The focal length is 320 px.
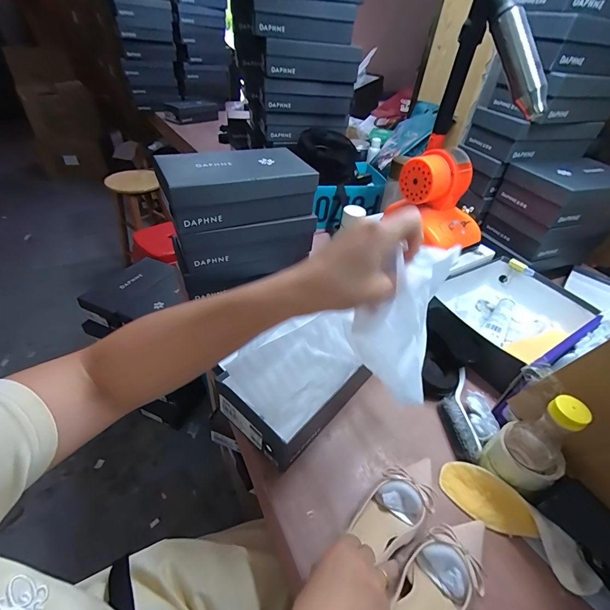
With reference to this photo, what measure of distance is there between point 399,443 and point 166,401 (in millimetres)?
919

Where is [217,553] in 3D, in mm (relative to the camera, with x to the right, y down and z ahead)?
(-125, 353, 460)

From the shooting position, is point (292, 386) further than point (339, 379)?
No

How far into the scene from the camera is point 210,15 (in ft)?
6.643

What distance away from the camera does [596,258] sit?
5.639 feet

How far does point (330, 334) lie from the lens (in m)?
0.468

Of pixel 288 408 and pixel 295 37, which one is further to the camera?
pixel 295 37

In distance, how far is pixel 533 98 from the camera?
592 millimetres

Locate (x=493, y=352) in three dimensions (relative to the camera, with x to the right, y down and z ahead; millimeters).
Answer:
(357, 91, 612)

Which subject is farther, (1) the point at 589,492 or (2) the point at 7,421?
(1) the point at 589,492

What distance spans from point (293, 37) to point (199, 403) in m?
1.272

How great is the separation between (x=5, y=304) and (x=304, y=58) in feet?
5.401

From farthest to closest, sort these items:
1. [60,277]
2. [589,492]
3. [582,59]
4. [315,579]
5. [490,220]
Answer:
1. [60,277]
2. [490,220]
3. [582,59]
4. [589,492]
5. [315,579]

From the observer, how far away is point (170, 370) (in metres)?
0.281

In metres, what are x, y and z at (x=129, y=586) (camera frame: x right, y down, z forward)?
(-0.225, 0.360, 0.414)

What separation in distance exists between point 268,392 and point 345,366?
132 mm

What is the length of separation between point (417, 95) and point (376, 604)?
56.69 inches

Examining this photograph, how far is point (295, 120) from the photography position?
1.136m

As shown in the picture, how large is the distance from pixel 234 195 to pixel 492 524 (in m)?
0.674

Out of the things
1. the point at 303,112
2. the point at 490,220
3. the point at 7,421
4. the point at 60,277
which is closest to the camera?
the point at 7,421

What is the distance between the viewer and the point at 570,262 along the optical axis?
3.032 feet

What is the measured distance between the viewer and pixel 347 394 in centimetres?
59.8

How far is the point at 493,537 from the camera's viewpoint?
0.452 metres
